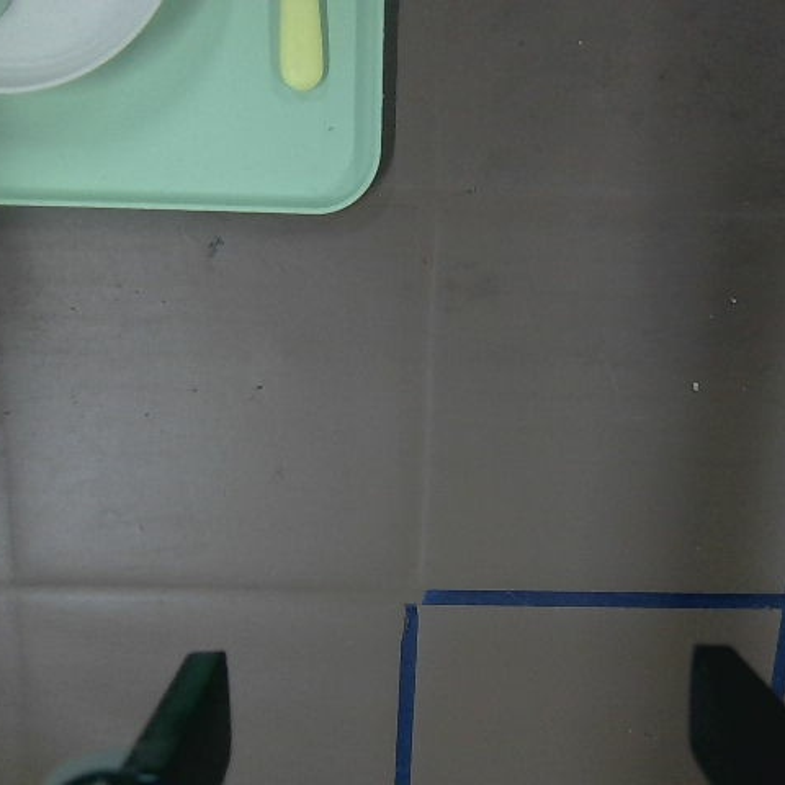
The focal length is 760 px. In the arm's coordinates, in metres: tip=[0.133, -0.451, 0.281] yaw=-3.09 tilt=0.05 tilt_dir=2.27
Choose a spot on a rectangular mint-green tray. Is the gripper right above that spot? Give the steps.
Rectangular mint-green tray: at (187, 123)
Spot straight below the gripper: (408, 424)
Gap right in the image ~ -0.113 m
Gap up in the image ~ 0.168 m
Image right, in the arm's axes = (cos(yaw), sin(yaw)) = (cos(-3.09), sin(-3.09)) = (-0.999, -0.052)
Image up, in the arm's axes = (-sin(yaw), cos(yaw)) = (0.052, -0.999)
Move = gap right * image right + gap up * image up = -0.113 * (-0.999, -0.052) + 0.168 * (0.052, -0.999) = (0.122, -0.162) m
Target = tip + move = (0.133, -0.451) + (0.122, -0.162) = (0.255, -0.613) m
Length of the move = sqrt(0.122**2 + (-0.162)**2) = 0.203 m
Lined up (within 0.02 m)? 0.203 >= 0.02, so no
